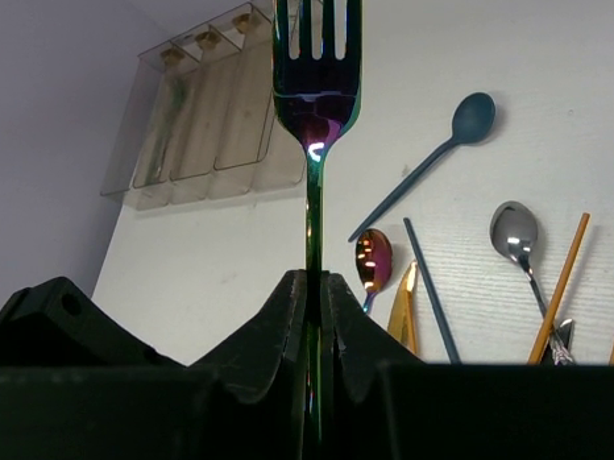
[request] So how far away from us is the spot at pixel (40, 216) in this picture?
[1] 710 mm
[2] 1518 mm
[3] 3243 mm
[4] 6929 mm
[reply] 1
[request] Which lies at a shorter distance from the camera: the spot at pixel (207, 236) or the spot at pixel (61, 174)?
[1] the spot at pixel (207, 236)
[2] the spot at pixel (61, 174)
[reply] 1
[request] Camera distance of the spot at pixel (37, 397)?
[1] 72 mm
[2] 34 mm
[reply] 2
